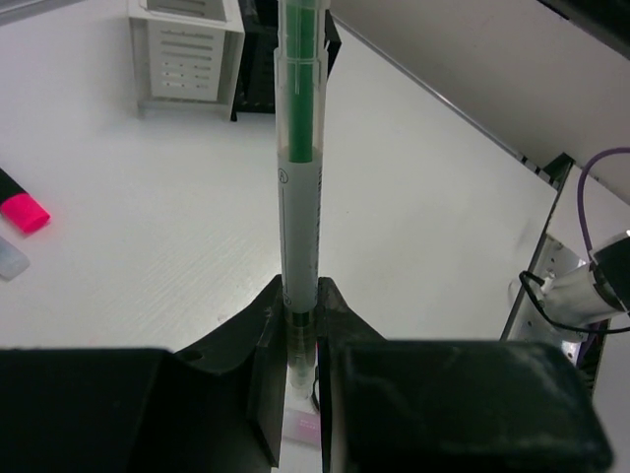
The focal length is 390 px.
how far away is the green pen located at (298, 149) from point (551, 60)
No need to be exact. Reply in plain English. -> ~27 inches
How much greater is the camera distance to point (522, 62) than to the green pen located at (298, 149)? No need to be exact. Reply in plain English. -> About 21 inches further away.
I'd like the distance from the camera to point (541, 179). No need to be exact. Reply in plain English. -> Roughly 25 inches from the viewpoint.
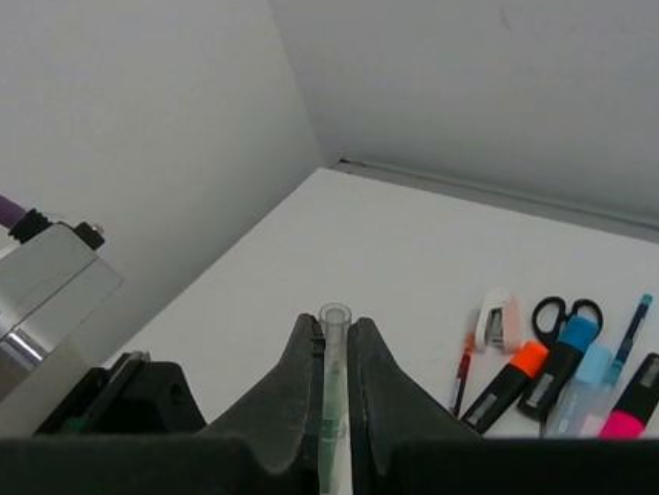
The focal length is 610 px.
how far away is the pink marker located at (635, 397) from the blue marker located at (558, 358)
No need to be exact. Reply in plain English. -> ~3 inches
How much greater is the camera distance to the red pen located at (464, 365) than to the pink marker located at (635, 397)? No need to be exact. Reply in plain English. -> About 3 inches further away.
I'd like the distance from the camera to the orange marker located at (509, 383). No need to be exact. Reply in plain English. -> Roughly 21 inches from the viewpoint.
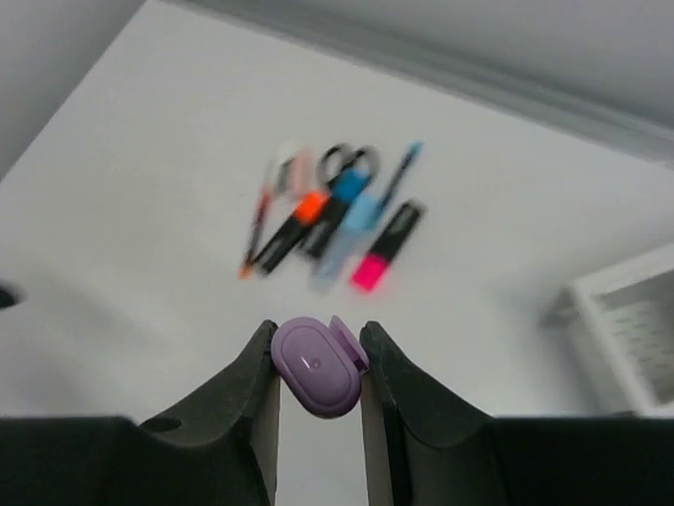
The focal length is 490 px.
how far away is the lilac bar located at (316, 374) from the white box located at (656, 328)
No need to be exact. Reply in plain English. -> ~16 inches
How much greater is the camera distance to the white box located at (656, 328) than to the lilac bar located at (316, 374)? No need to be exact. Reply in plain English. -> About 11 inches further away.
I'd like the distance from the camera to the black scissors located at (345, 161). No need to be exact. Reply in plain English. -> Roughly 21 inches from the viewpoint.
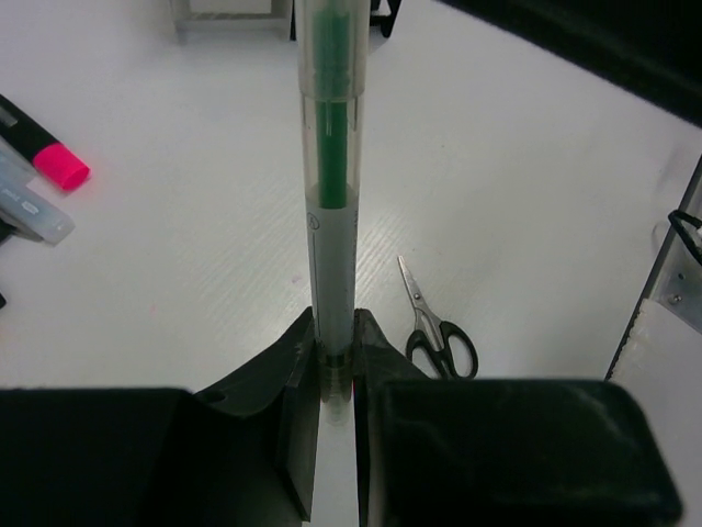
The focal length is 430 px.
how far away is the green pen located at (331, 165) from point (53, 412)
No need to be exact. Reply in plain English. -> ~2 inches
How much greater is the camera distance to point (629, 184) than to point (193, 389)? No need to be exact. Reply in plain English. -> About 6 inches further away.
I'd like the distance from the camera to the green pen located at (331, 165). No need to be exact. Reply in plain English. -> Roughly 3 inches from the viewpoint.
